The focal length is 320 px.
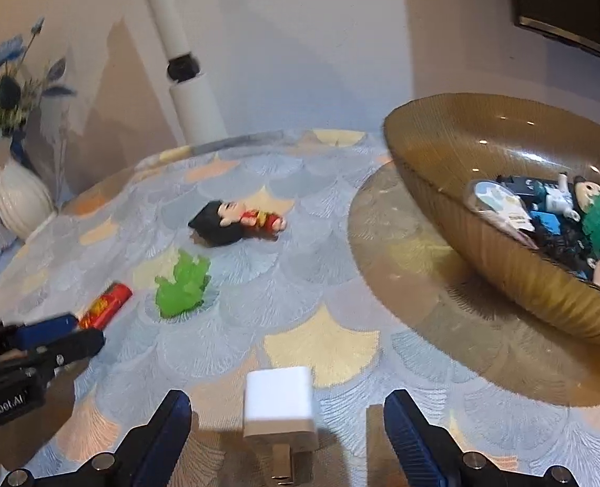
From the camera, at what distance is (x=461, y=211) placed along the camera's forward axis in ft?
0.338

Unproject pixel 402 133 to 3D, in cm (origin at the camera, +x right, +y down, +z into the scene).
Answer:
(6.7, -7.5, 20.0)

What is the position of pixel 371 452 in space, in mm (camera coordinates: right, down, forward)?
(29, 79, 105)

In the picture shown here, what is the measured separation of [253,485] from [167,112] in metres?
0.452

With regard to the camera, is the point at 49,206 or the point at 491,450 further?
the point at 49,206

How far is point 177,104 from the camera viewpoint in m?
0.314

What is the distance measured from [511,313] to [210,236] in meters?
0.199

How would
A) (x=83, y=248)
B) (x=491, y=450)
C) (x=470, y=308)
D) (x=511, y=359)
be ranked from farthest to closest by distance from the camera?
(x=83, y=248), (x=470, y=308), (x=511, y=359), (x=491, y=450)

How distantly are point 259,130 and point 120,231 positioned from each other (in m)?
0.223

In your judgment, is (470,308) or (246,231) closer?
(470,308)

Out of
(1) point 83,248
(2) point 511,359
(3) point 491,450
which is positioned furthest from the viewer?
(1) point 83,248

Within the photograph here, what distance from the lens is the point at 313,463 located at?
0.345ft

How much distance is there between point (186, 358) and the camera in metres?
0.157

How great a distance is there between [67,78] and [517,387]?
621 millimetres

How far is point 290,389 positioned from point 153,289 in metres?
0.146

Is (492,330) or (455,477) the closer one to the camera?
(455,477)

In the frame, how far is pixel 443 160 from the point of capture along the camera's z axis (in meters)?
0.225

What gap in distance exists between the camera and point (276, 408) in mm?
101

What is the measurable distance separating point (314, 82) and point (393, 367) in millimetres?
347

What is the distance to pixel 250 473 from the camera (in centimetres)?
10.5

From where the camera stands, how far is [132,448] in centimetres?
6.6

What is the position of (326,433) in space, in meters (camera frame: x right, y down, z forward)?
(0.012, 0.076, 0.115)

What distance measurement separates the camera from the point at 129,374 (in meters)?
0.155
